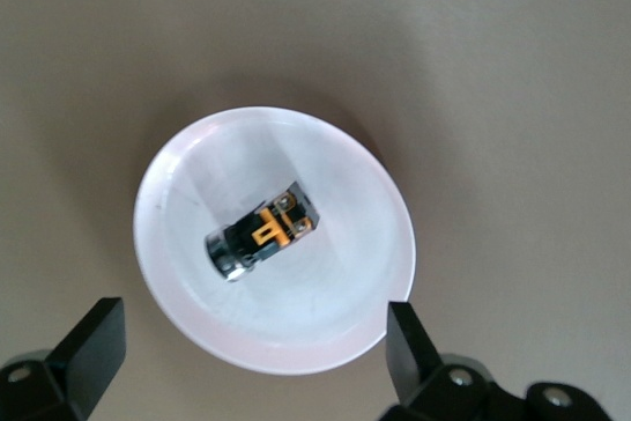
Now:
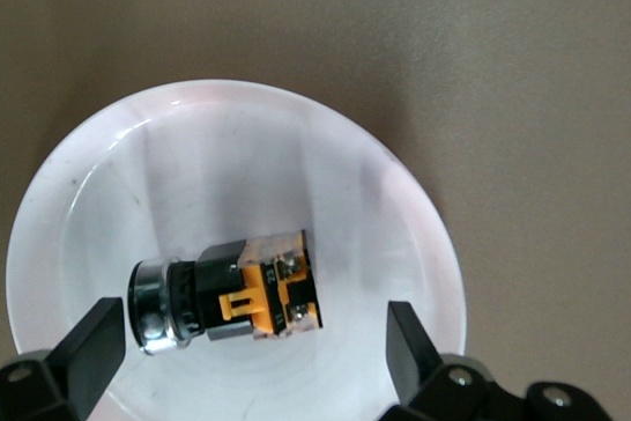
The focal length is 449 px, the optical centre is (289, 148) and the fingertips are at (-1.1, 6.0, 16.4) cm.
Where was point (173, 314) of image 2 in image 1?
[234, 253]
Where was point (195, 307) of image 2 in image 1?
[244, 244]
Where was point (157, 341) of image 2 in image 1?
[233, 272]
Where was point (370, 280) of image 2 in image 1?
[346, 195]
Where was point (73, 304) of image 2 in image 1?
[186, 278]
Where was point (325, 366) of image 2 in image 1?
[345, 257]
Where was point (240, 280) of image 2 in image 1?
[260, 220]
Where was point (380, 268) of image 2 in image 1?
[349, 185]
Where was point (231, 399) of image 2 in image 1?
[300, 302]
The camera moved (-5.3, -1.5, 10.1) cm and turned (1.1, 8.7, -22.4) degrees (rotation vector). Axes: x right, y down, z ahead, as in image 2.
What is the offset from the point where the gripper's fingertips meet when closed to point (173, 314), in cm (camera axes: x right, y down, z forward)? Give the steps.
Same point in image 1: (234, 253)
Lens distortion: small
With the camera's turn undone = (234, 253) rotated by (-1.1, -8.7, 22.4) degrees = (125, 222)
Disparity in y = 222 - 314 = -92 px
Pixels from centre = 222 - 148 = 74 px
Depth = (focal length * move down - pixels from centre * move ahead) / disparity = (449 * (-1.5) - 74 * 10.1) / (-92) = (-673.5 - 747.4) / (-92) = -1420.9 / (-92) = 15.4 cm
Right of the camera = (x - centre x) * depth / focal length = (173 - 289) * 15.4 / 449 = -4.0 cm
Down from the camera = (y - centre y) * depth / focal length = (314 - 148) * 15.4 / 449 = 5.7 cm
From the fingertips = (right, down, depth) - fingertips = (-4.0, 5.7, 15.4) - (-1.1, 6.0, 16.4) = (-2.9, -0.3, -1.0) cm
If I closed now, would that point be between the fingertips? maybe
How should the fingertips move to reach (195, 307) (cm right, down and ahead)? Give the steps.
Same point in image 1: (244, 244)
Lens distortion: small
With the camera's turn undone = (244, 244) rotated by (-1.1, -8.7, 22.4) degrees = (138, 217)
Disparity in y = 217 - 307 = -90 px
Pixels from centre = 217 - 148 = 69 px
Depth = (focal length * move down - pixels from centre * move ahead) / disparity = (449 * (-1.5) - 69 * 10.1) / (-90) = (-673.5 - 696.9) / (-90) = -1370.4 / (-90) = 15.2 cm
Right of the camera = (x - centre x) * depth / focal length = (195 - 289) * 15.2 / 449 = -3.2 cm
Down from the camera = (y - centre y) * depth / focal length = (307 - 148) * 15.2 / 449 = 5.4 cm
From the fingertips = (right, down, depth) - fingertips = (-3.2, 5.4, 15.2) - (-1.1, 6.0, 16.4) = (-2.1, -0.6, -1.2) cm
If I closed now, would that point be between the fingertips? maybe
